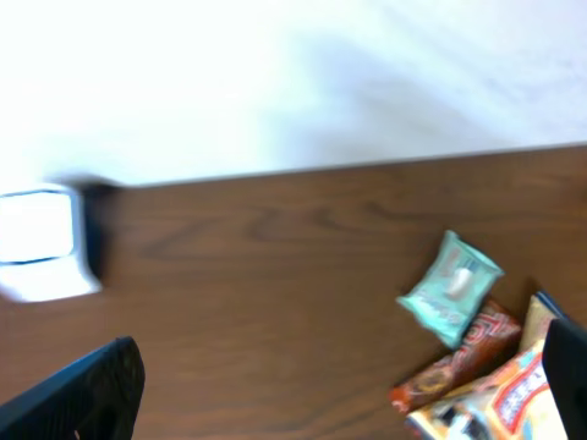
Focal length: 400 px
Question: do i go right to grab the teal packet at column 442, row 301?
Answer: Yes

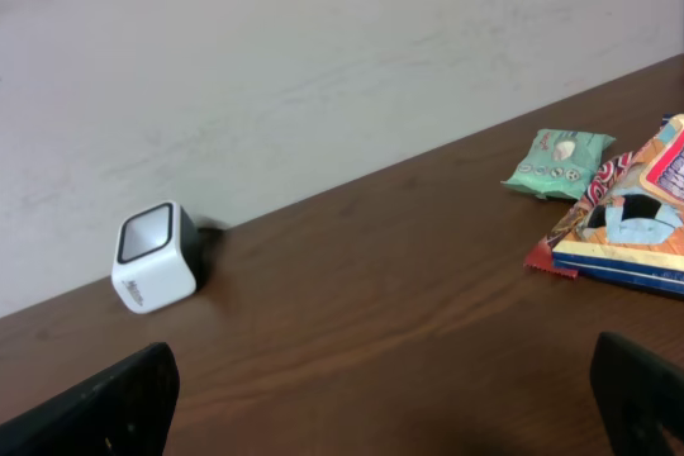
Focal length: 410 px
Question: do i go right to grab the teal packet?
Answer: Yes

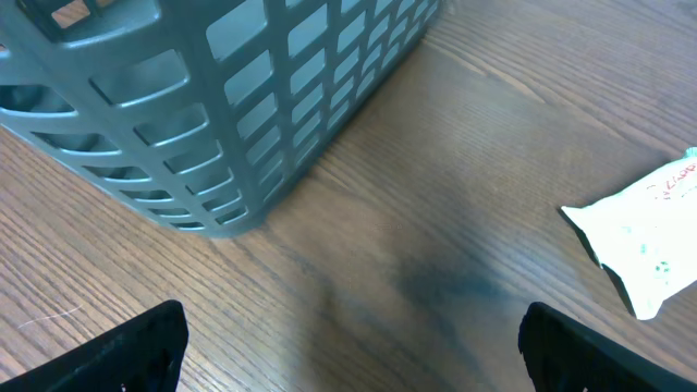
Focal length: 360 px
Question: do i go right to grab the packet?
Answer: Yes

